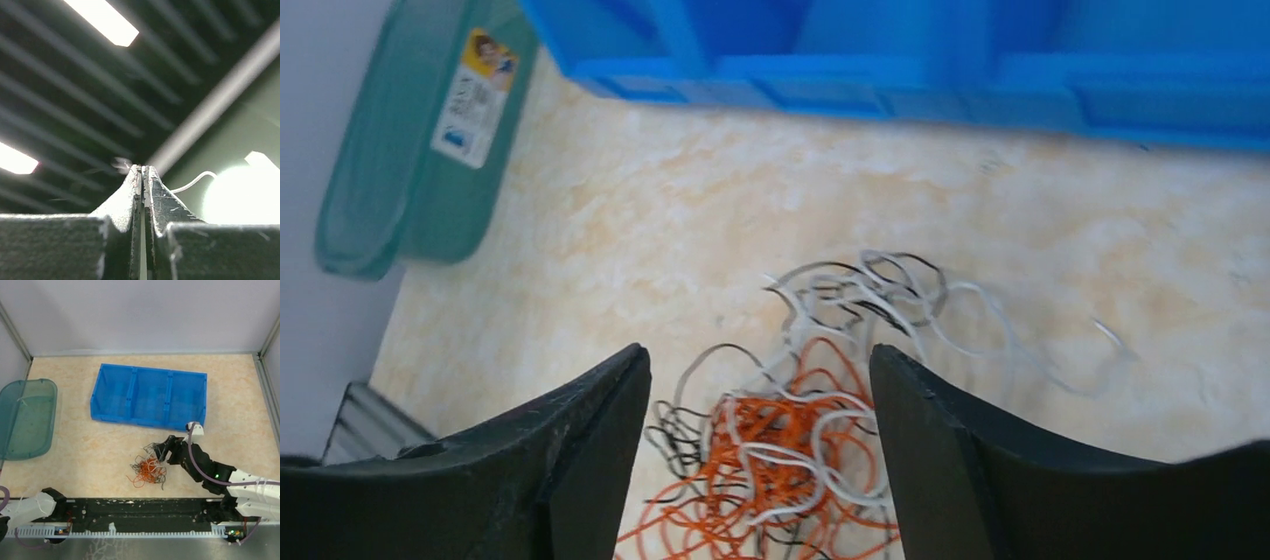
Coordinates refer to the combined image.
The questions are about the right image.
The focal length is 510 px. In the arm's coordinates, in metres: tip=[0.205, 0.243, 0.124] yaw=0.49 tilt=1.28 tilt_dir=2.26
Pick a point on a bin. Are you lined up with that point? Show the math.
Bin: at (889, 70)
Where the gripper would land if lowered vertically: (898, 394)
Offset right in the image: about 0.031 m
Offset up in the image: about 0.125 m
Image right, in the arm's axes = (cos(yaw), sin(yaw)) = (cos(0.49), sin(0.49)) = (0.882, 0.471)
Image up, in the arm's axes = (-sin(yaw), cos(yaw)) = (-0.471, 0.882)
Move = offset right * image right + offset up * image up = 0.031 * (0.882, 0.471) + 0.125 * (-0.471, 0.882) = (-0.032, 0.125) m
Target = tip + move = (0.205, 0.243) + (-0.032, 0.125) = (0.173, 0.368) m
Length of the move = sqrt((-0.032)^2 + 0.125^2) = 0.129 m
Lined up (within 0.02 m)? 0.129 >= 0.02, so no
